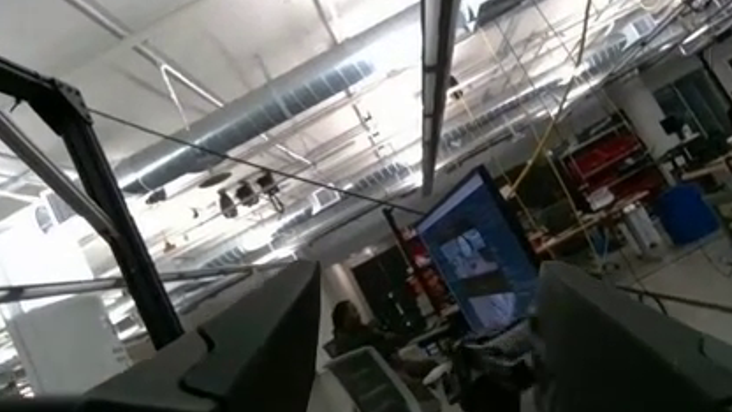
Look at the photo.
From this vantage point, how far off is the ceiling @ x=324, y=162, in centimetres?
554 centimetres
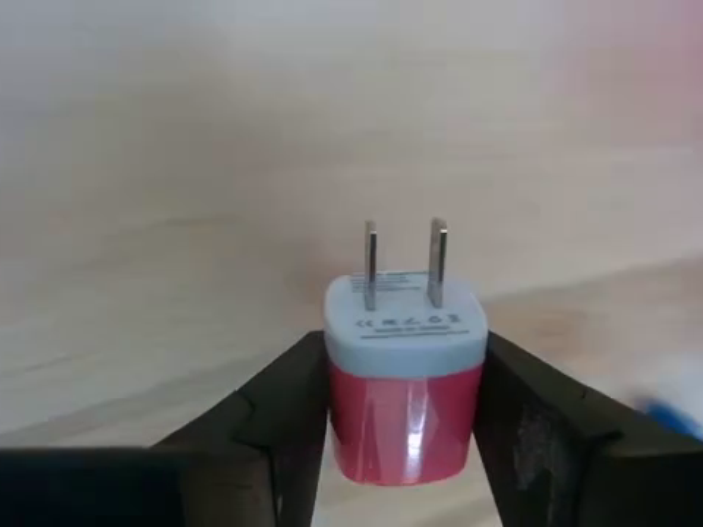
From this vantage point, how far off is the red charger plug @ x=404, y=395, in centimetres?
8 centimetres
